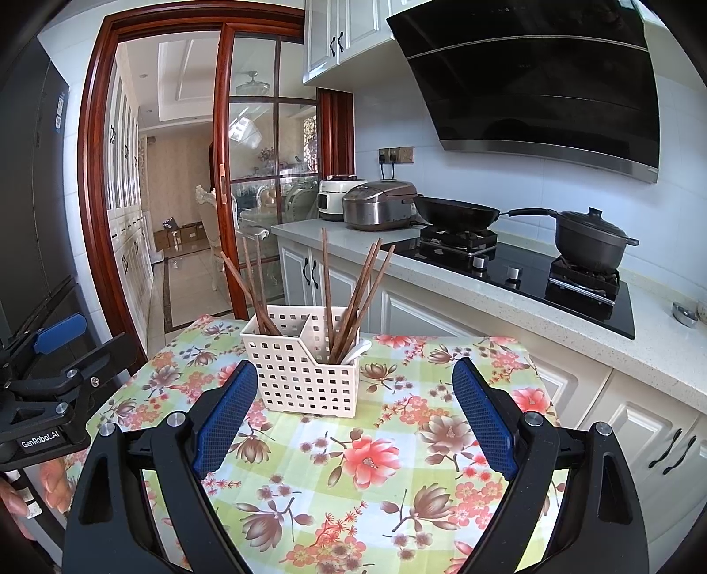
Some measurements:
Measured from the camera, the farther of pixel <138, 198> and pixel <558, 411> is pixel <138, 198>.
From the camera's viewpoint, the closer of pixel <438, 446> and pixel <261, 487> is pixel <261, 487>.
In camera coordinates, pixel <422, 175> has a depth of 126.4 centimetres.
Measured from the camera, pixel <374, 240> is 100.8 centimetres away.
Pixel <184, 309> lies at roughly 228.3 centimetres from the camera.
